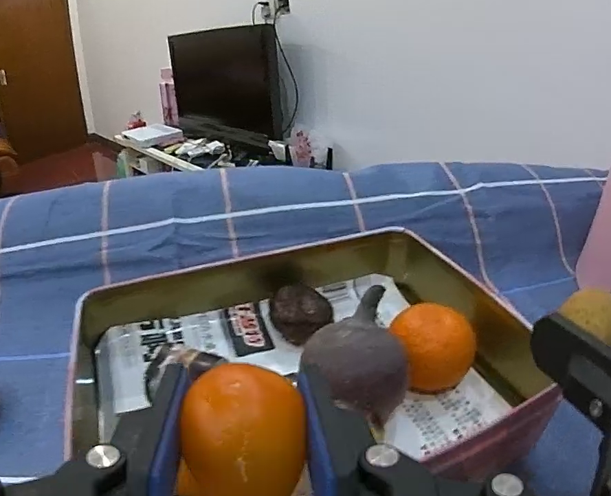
Q: Report the point-to-point distance between the purple fruit at (x=358, y=367) and the orange fruit at (x=242, y=436). Tell me briefly.
A: About 8.2cm, straight-line.
Q: What distance separates the pink metal tin at (x=491, y=303) from the camera? Tell me briefly.
A: 19.6cm from the camera.
Q: Compute the depth of the purple fruit at (x=358, y=367) in camera coordinates. Tell me briefly.
A: I'd estimate 16.2cm.
Q: From where this photo was taken, how far away is the orange fruit at (x=242, y=436)? Tell me briefly.
A: I'd estimate 8.8cm.
Q: Tell me which of the spot at pixel (x=36, y=134) and the spot at pixel (x=199, y=316) is more distant from the lens. Tell me briefly.
A: The spot at pixel (x=36, y=134) sits farther back.
Q: hey which is further back, the spot at pixel (x=472, y=477) or the spot at pixel (x=270, y=130)
Tell me briefly.
A: It's the spot at pixel (x=270, y=130).
Q: So how far away from us is the spot at pixel (x=341, y=198) in this picture? Tell me briefly.
A: 29.8cm, roughly.
Q: Compute the depth of the spot at pixel (x=264, y=14) in camera coordinates. Tell me briefly.
A: I'd say 149.1cm.
